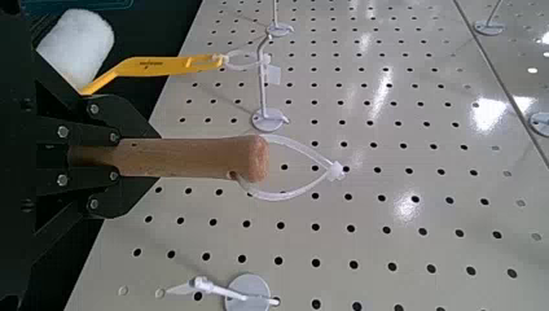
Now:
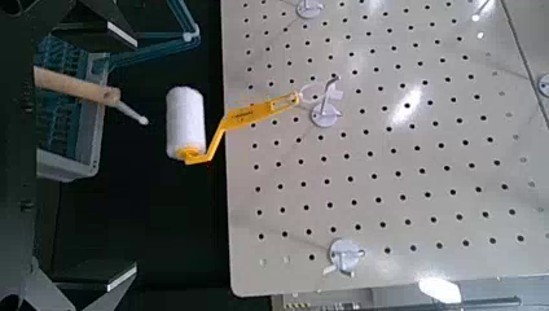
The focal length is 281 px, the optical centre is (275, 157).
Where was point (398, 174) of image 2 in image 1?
[348, 197]
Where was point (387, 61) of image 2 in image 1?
[352, 79]
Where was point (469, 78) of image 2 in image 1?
[446, 105]
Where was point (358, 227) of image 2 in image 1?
[278, 261]
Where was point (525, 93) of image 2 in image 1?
[514, 128]
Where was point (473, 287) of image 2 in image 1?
out of view
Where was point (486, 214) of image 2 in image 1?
[471, 270]
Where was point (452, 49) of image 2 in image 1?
[426, 78]
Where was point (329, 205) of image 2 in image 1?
[245, 224]
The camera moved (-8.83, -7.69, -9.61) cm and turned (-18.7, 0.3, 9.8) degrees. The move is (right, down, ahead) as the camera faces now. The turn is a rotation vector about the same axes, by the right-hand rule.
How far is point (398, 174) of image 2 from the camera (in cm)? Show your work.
Same point in image 1: (348, 197)
Lens distortion: small
Without the rotation = (348, 197) rotated by (18.7, -0.3, -9.8) degrees = (345, 92)
Parallax in y = 92 − 174 = -82 px
Pixels from centre = 92 − 157 = -65 px
Depth = (focal length × move down − pixels from centre × move ahead) / parallax = (281 × (-7.69) − (-65) × (-9.61)) / (-82) = (-2160.89 − 624.65) / (-82) = -2785.54 / (-82) = 34.0 cm
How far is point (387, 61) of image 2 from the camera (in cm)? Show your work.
Same point in image 1: (352, 79)
Lens distortion: small
Without the rotation = (352, 79) rotated by (18.7, -0.3, -9.8) degrees = (338, -49)
Parallax in y = -49 − 61 = -110 px
Pixels from centre = -49 − 157 = -206 px
Depth = (focal length × move down − pixels from centre × move ahead) / parallax = (281 × (-7.69) − (-206) × (-9.61)) / (-110) = (-2160.89 − 1979.66) / (-110) = -4140.55 / (-110) = 37.6 cm
